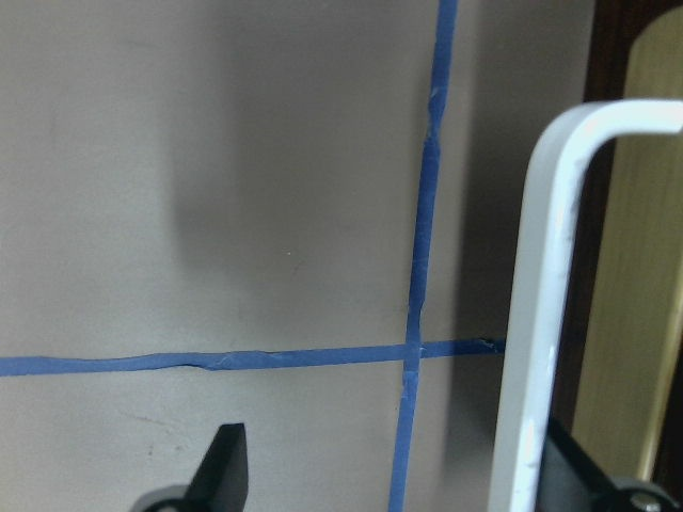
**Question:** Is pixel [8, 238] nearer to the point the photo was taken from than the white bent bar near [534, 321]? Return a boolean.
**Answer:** false

